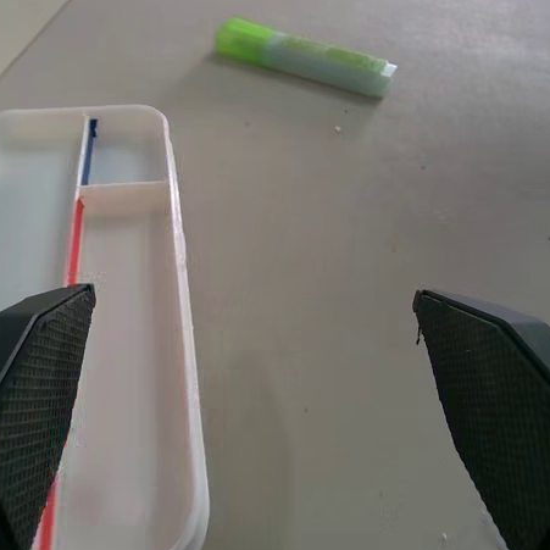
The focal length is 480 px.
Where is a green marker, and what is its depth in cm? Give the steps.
Pixel: (245, 40)
Edge pixels: (217, 32), (389, 83)
Apparent span = sqrt((389 - 217)^2 + (83 - 32)^2) = 179 px
Actual span ≈ 11.2 cm
Depth = focal length * actual span / apparent span = 480 * 11.2 / 179 = 30.0 cm
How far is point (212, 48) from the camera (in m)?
0.32
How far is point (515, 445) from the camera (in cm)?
7.1
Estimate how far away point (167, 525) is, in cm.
12.7
